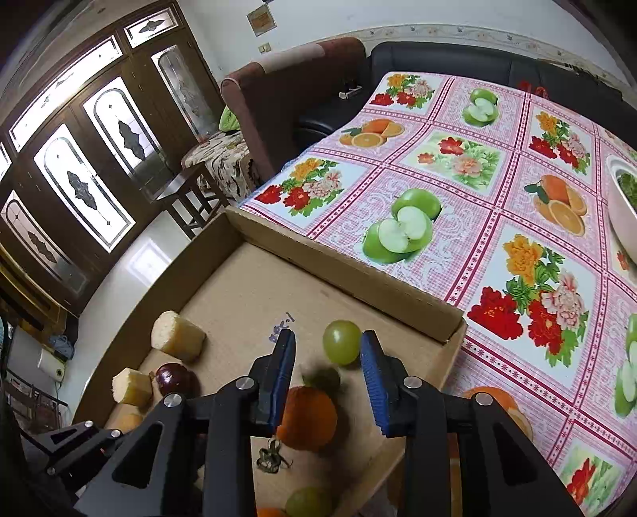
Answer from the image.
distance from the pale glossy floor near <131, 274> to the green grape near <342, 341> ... 100.4 inches.
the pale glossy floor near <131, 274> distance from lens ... 72.5 inches.
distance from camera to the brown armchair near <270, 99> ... 37.1 inches.
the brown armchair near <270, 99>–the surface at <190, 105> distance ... 83.6 inches.
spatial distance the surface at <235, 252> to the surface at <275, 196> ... 3.2 inches.
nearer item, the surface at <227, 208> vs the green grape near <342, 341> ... The green grape near <342, 341>.
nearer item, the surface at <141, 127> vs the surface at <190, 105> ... The surface at <141, 127>.
